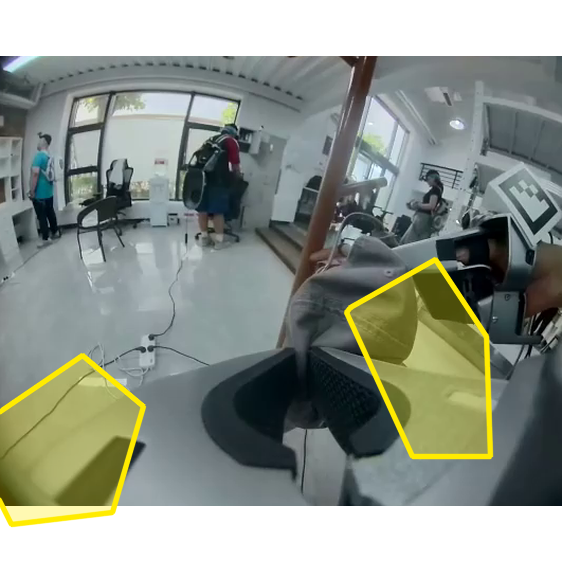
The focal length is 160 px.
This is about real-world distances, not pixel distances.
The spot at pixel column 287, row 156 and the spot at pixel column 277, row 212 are 1.1 m apart.
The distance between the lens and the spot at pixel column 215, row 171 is 1.5 m.
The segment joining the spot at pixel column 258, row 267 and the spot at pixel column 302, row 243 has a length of 0.8 m.
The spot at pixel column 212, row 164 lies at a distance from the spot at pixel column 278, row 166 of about 1.4 m.
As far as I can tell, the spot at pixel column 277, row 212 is 2.9 m from the camera.
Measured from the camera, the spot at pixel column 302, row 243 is 2.3 m away.
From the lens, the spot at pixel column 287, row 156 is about 2.4 m away.
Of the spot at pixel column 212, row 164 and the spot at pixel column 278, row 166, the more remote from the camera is the spot at pixel column 278, row 166.
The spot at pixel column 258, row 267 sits 1.8 m from the camera.
